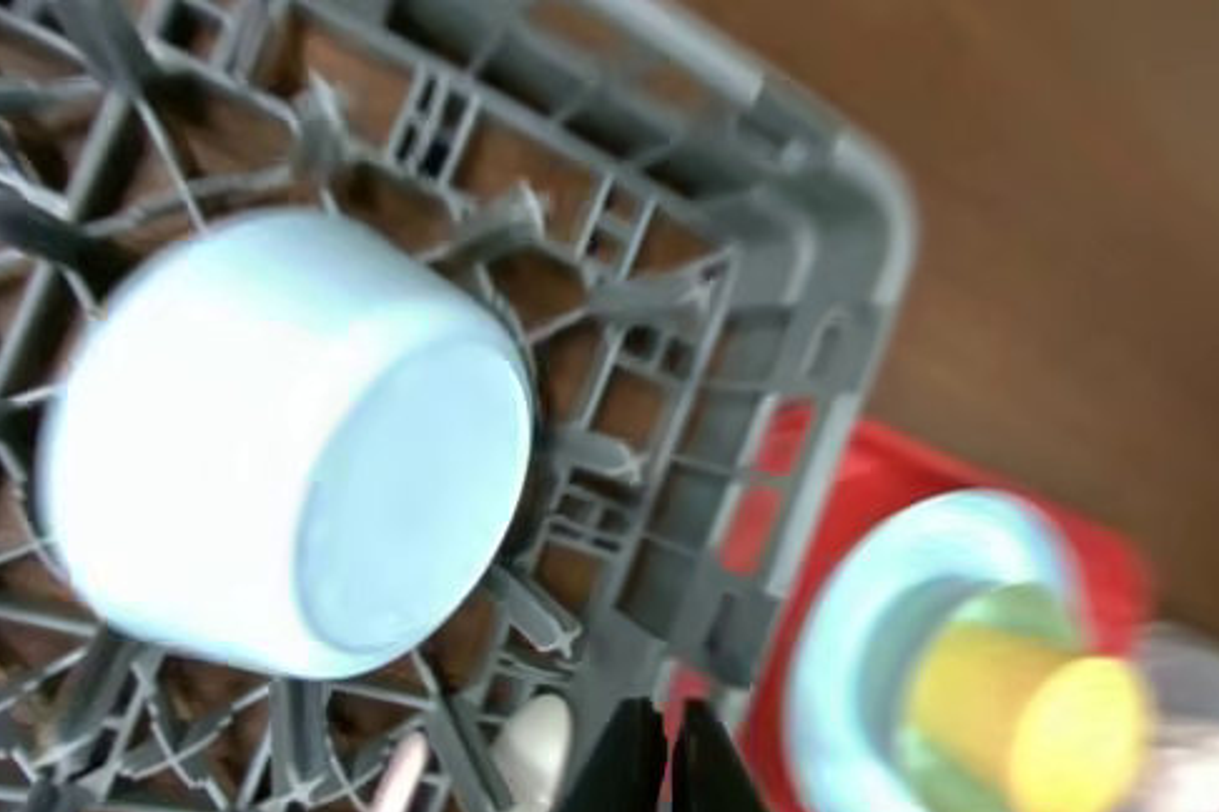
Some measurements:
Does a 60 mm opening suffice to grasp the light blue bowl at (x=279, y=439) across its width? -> Nope.
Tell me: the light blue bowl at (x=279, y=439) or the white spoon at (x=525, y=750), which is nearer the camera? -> light blue bowl
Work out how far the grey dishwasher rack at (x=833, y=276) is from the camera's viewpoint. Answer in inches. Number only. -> 10.6
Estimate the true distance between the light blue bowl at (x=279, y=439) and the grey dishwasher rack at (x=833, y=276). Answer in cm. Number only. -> 17.7
